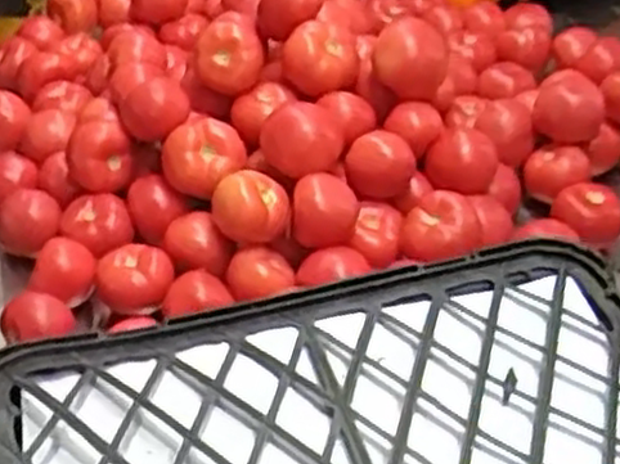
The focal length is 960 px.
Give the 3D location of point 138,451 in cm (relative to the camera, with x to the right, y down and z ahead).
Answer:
(-8.1, 10.4, 44.9)

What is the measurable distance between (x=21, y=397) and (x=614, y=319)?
29.6cm

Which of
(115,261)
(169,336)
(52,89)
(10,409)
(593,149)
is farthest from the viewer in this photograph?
(52,89)

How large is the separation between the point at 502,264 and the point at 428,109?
44.2 centimetres

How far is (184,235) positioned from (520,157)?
0.36 metres

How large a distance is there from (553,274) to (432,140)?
0.43 meters

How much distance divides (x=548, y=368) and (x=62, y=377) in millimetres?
240

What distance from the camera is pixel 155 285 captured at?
33.47 inches

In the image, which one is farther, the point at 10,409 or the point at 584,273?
the point at 584,273

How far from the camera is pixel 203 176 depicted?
89.6cm

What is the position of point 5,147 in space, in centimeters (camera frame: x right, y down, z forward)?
(-32.8, -9.1, 103.6)

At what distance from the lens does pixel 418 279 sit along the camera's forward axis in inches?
20.28

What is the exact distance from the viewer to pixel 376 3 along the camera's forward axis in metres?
1.18

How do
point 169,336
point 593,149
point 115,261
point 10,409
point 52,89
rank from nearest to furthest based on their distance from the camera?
1. point 10,409
2. point 169,336
3. point 115,261
4. point 593,149
5. point 52,89

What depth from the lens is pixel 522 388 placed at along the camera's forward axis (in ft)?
1.53

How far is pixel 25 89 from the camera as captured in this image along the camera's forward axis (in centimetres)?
108.8

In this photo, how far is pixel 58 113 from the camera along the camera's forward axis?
3.382ft

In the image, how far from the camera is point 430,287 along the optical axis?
0.51m

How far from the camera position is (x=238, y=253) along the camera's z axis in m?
0.86

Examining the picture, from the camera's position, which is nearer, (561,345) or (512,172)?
(561,345)

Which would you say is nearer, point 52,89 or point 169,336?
point 169,336

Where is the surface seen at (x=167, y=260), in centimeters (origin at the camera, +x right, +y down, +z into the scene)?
(-12.9, 2.6, 86.7)

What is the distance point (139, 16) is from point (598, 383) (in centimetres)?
90.7
